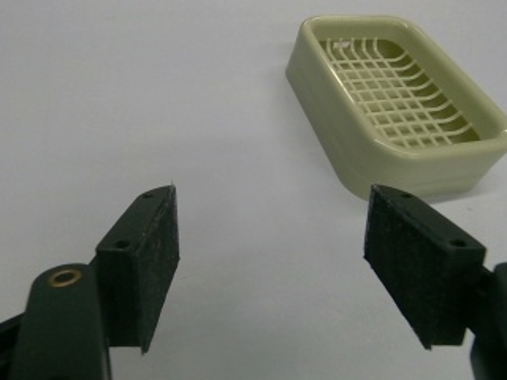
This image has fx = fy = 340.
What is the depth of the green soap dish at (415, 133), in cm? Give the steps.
Physical span ~ 12.9 cm
Edges: (302, 23), (463, 189)
Span in pixels = sqrt((463 - 302)**2 + (189 - 23)**2) = 231 px
Depth = focal length * physical span / span in pixels = 340 * 12.9 / 231 = 19.0 cm
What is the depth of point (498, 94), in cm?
24.0
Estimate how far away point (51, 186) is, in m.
0.156
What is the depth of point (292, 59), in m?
0.212
